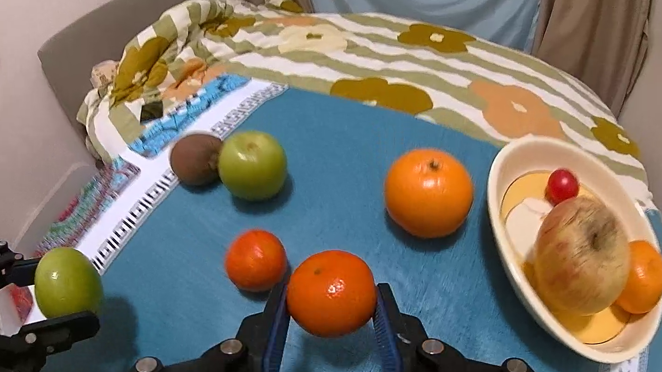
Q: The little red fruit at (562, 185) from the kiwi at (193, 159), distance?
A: approximately 30.7 centimetres
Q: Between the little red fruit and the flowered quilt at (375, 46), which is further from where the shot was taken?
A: the flowered quilt
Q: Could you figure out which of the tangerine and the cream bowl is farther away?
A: the cream bowl
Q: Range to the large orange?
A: approximately 16.0 centimetres
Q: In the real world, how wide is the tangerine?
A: approximately 3.4 centimetres
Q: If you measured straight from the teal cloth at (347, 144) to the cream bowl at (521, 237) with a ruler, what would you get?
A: approximately 16.8 centimetres
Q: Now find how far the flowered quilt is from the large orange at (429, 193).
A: approximately 88.4 centimetres
